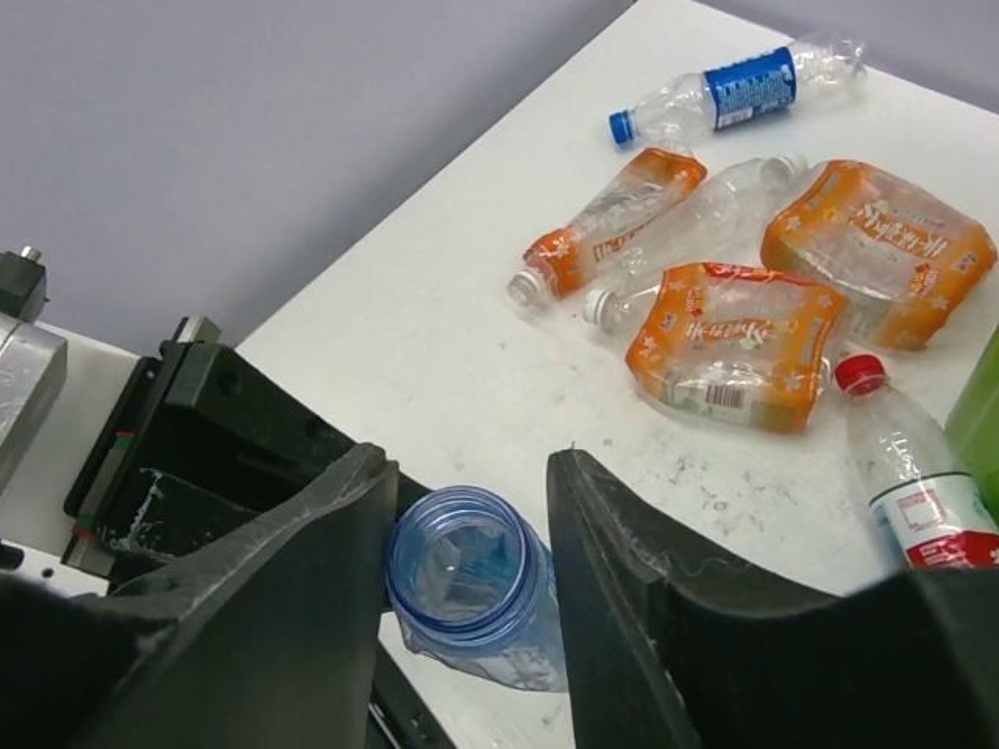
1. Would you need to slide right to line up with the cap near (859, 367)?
yep
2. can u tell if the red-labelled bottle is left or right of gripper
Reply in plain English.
Right for the red-labelled bottle.
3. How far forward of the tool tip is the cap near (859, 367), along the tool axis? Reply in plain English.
The cap near (859, 367): 22.9 centimetres.
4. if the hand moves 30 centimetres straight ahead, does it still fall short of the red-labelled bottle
nope
